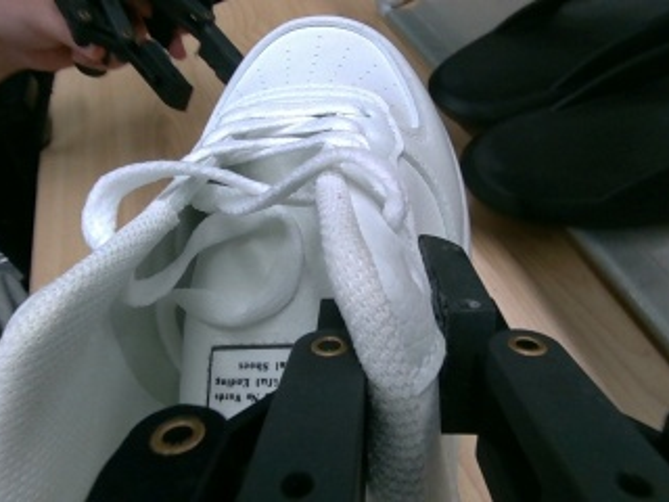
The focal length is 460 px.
Question: Locate a sneaker and estimate the distance from the camera (centimetres). (Use not visible if it's out of view.)
Answer: (x=320, y=126), 13 cm

Question: Measure the surface at (x=38, y=350) to the surface at (x=617, y=264), straight line. Round it.
Answer: 27 cm

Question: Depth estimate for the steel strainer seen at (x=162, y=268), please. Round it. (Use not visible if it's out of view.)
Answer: not visible

